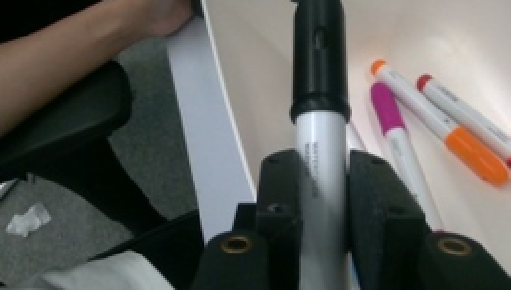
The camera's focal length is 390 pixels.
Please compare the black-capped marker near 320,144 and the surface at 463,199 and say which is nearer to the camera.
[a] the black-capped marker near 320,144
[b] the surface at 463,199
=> [a] the black-capped marker near 320,144
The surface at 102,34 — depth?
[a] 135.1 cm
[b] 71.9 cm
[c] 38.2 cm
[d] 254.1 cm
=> [c] 38.2 cm
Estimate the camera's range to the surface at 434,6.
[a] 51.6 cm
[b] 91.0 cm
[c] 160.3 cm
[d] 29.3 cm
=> [d] 29.3 cm
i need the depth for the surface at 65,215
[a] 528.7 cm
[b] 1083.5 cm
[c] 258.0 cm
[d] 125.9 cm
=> [d] 125.9 cm
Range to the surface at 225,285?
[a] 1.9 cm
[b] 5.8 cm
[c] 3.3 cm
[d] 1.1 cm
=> [b] 5.8 cm
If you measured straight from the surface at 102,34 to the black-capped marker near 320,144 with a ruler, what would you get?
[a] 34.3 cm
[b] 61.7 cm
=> [a] 34.3 cm
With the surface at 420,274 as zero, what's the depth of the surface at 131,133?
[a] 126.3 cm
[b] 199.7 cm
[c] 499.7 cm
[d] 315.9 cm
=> [a] 126.3 cm
